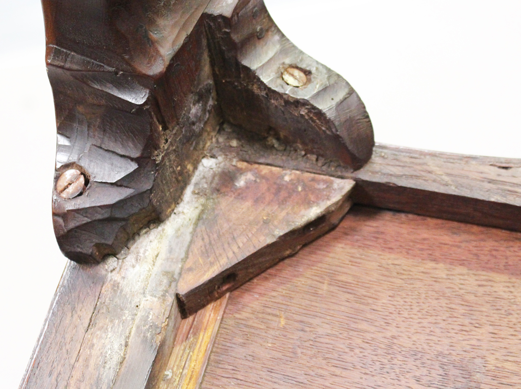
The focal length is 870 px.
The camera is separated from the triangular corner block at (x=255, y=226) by 13.0 inches.
